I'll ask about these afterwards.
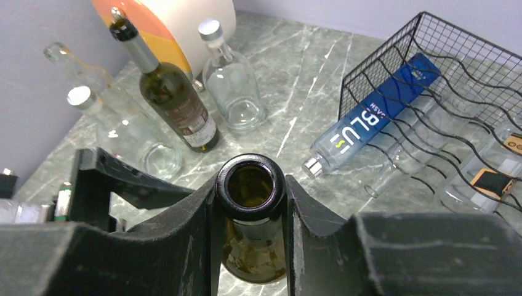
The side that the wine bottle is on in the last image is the left.
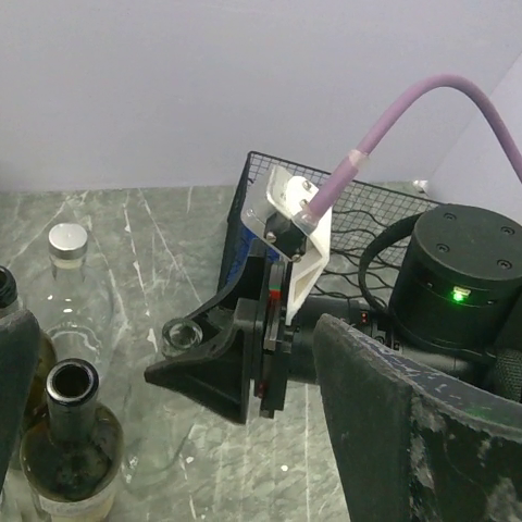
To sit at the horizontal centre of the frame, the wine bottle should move right.
